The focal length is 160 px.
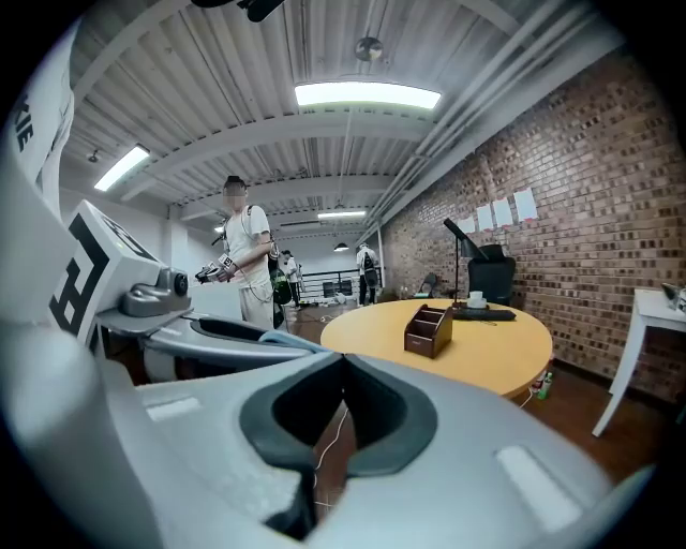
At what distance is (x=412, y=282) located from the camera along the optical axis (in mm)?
3610

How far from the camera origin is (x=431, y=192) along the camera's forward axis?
2.500 m

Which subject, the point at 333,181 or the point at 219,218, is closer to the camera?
the point at 333,181

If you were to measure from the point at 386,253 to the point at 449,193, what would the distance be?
3.099 metres

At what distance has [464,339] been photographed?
46.4 cm

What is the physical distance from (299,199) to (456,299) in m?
4.182

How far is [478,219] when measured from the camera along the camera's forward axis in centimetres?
164.2

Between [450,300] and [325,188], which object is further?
[325,188]

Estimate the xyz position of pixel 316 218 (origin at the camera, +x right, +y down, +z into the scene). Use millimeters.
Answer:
(-872, -1673, 4794)

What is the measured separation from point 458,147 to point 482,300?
2.272 m

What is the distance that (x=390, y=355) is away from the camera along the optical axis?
1.493 feet

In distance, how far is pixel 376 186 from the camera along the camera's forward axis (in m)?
3.125

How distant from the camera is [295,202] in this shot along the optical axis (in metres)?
4.080

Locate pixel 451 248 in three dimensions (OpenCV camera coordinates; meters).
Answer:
(1.650, -0.377, 2.229)

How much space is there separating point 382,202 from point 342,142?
1916mm

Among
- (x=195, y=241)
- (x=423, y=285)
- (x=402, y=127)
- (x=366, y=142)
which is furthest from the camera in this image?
(x=195, y=241)

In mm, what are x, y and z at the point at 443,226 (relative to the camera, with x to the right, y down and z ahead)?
(1601, -748, 2358)

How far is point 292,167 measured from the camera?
2.625 m

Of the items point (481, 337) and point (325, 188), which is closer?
point (481, 337)

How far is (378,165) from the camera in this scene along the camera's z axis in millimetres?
2803

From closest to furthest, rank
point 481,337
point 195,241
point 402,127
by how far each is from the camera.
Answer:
1. point 481,337
2. point 402,127
3. point 195,241

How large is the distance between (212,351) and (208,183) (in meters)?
3.976

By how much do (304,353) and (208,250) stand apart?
5.721m
